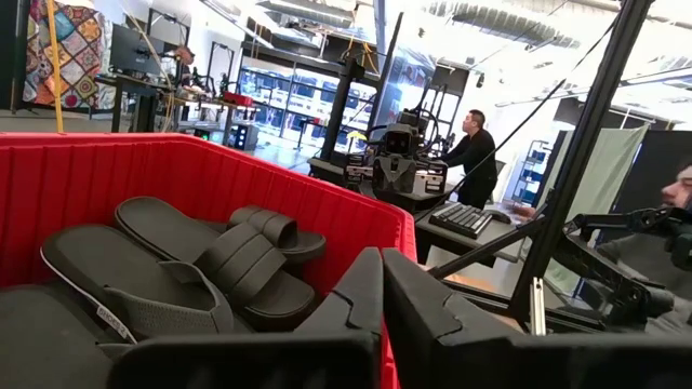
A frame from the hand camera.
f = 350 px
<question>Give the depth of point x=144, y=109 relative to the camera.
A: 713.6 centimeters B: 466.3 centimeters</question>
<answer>B</answer>
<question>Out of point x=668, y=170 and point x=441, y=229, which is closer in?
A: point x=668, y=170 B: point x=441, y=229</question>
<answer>B</answer>
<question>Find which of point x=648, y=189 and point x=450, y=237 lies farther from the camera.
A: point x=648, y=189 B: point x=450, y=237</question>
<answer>A</answer>
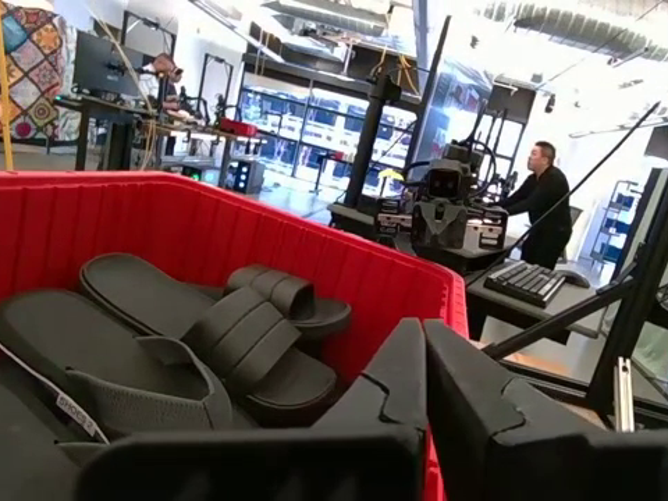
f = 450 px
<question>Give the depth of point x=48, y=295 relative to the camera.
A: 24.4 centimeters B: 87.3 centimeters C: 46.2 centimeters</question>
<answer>C</answer>
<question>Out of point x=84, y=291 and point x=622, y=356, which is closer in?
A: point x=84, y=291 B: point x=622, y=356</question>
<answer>A</answer>
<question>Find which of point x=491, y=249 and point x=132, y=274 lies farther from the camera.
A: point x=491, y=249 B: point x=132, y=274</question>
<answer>A</answer>
